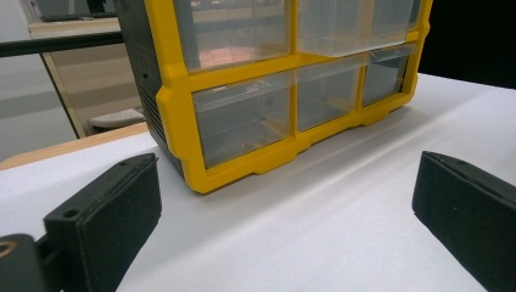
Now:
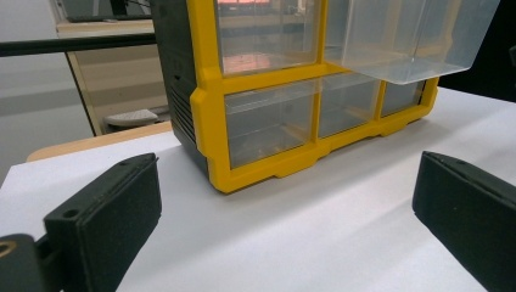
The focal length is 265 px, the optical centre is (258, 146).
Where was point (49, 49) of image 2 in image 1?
[22, 51]
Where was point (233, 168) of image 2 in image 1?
[208, 168]
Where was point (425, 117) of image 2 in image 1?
[406, 105]
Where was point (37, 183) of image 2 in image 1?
[3, 194]
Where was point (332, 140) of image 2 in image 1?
[313, 133]
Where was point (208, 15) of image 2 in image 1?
[167, 7]
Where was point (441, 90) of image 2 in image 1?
[421, 77]
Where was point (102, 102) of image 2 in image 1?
[84, 104]
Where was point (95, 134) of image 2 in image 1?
[78, 137]
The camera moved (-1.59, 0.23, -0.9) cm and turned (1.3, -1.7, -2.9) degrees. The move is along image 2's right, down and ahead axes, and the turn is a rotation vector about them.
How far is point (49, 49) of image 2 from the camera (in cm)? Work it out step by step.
Same point in image 1: (22, 51)
Lens distortion: small
Corrected for the turn = (22, 51) rotated by (-1.3, 1.7, 2.9) degrees = (42, 49)
Parallax in x = 42 - 49 = -7 px, too small to triangulate
Depth by eye ≈ 83.8 cm
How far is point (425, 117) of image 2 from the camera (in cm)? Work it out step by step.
Same point in image 1: (406, 105)
Lens distortion: small
Corrected for the turn = (406, 105) rotated by (-1.3, 1.7, 2.9) degrees = (418, 118)
Parallax in x = 418 - 425 = -7 px, too small to triangulate
Depth by eye ≈ 45.3 cm
